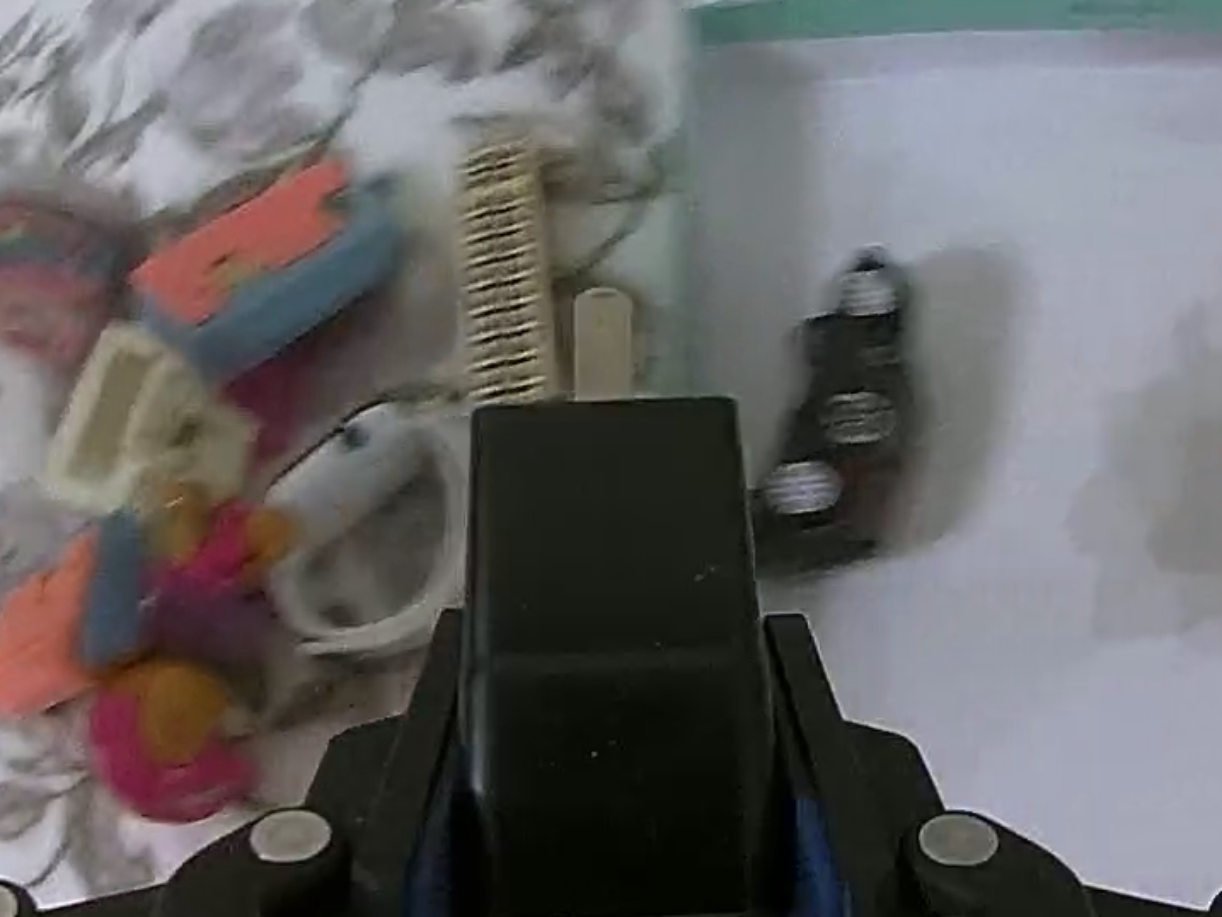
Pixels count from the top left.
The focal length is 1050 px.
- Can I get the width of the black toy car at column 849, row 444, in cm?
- 2.7 cm
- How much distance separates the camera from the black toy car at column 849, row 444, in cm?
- 20.3 cm
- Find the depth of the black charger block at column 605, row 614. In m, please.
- 0.094 m
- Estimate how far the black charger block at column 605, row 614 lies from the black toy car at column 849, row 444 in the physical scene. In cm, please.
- 11.9 cm
